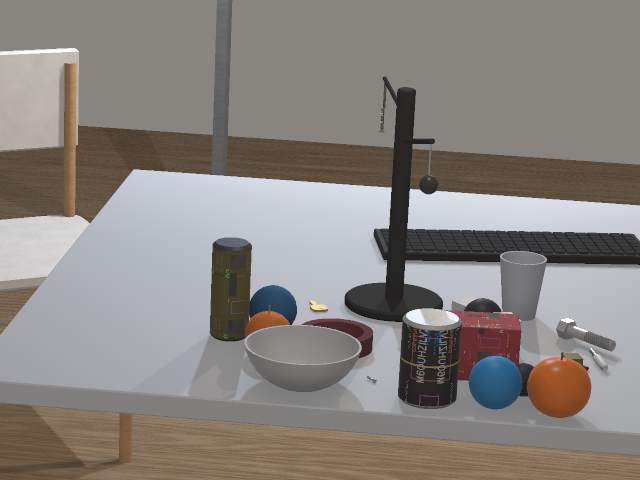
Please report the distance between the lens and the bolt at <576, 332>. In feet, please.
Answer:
8.5 ft.
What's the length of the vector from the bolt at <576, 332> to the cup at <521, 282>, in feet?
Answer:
0.4 ft.
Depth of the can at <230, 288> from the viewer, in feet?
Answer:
8.2 ft.
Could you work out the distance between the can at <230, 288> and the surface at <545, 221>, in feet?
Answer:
2.8 ft.
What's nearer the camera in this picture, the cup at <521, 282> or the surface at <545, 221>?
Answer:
The cup at <521, 282>.
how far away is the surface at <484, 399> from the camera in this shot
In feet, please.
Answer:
7.6 ft.
